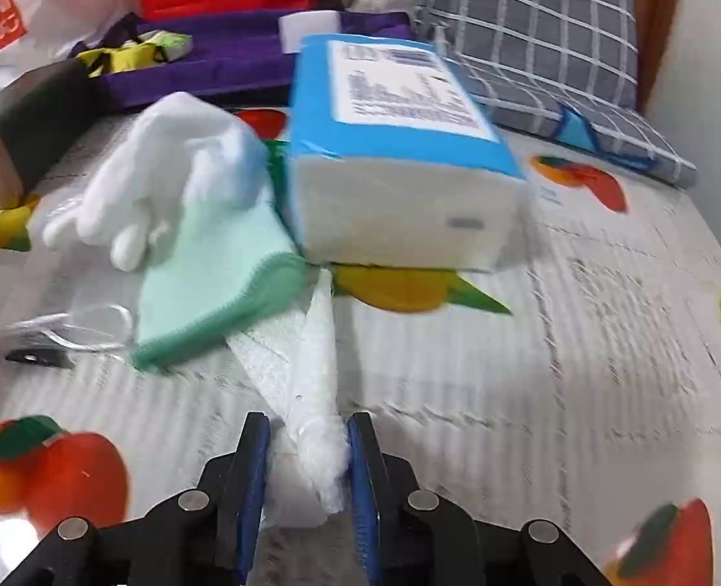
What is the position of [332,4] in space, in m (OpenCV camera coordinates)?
(-0.021, -0.370, 0.411)

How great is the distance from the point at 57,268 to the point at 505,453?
0.215 meters

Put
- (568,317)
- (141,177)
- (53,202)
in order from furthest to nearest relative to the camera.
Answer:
(53,202) > (568,317) > (141,177)

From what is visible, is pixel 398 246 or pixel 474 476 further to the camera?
pixel 398 246

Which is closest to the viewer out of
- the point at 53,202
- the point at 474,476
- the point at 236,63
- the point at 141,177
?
the point at 474,476

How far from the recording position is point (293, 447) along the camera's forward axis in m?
0.106

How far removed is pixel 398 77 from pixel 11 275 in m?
0.224

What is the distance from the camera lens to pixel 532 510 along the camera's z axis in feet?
0.366

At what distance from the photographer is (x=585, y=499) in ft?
0.374

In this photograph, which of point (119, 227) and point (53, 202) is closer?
point (119, 227)

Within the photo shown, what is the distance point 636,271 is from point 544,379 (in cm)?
11.5

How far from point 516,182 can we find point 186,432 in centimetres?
14.7

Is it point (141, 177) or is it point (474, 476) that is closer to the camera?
point (474, 476)

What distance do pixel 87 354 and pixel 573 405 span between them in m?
0.195

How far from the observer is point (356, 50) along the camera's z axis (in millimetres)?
197

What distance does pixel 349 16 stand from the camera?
1.225ft

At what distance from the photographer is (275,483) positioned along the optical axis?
0.321 ft

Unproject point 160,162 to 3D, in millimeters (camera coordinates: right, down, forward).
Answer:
(-85, -59, 151)

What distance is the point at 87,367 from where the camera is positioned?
127 mm

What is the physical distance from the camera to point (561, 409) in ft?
0.448

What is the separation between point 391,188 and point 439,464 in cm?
9.5

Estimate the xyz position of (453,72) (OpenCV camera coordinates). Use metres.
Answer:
(0.055, -0.123, 0.195)

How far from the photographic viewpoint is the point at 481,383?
0.141 metres
